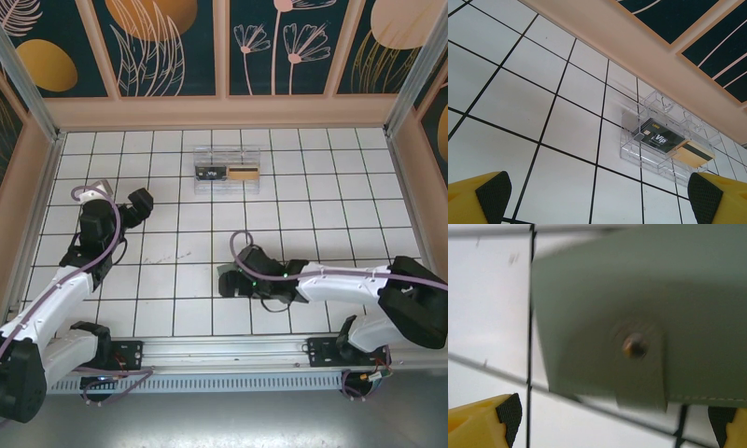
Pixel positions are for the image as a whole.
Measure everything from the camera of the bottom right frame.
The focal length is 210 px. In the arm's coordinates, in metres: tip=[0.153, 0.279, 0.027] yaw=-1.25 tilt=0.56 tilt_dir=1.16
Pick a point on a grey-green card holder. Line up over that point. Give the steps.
Grey-green card holder: at (662, 300)
Spot straight below the gripper: (627, 389)
Error right in the image ≈ 0.021 m
Error up in the image ≈ 0.046 m
Image right, in the arm's axes = (cos(yaw), sin(yaw)) = (cos(-1.25), sin(-1.25)) = (0.315, -0.949)
Image up, in the arm's axes = (-sin(yaw), cos(yaw)) = (0.949, 0.315)
Move = error right × image right + error up × image up = 0.021 × (0.315, -0.949) + 0.046 × (0.949, 0.315) = (0.050, -0.005) m
New position = tip + move = (0.153, 0.279) + (0.050, -0.005) = (0.203, 0.274) m
Length of the move = √(0.050² + (-0.005)²) = 0.050 m
Lined up to begin with (within 0.02 m)? 0.050 ≥ 0.02, so no
